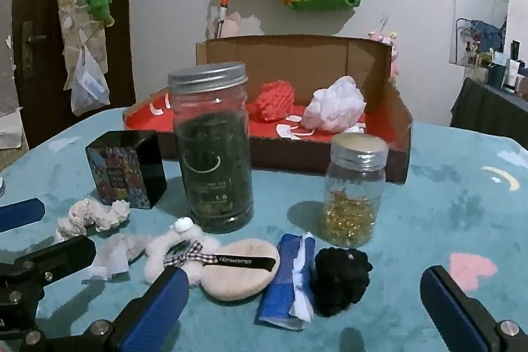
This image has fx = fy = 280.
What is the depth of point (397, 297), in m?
0.17
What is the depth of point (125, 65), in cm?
130.0
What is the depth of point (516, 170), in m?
0.34
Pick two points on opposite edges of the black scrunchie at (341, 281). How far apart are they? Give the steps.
Real size ≈ 3.4 cm
Edge pixels: (311, 280), (368, 284)
Size in the image = √((368 − 311)² + (284 − 280)²) = 57 px
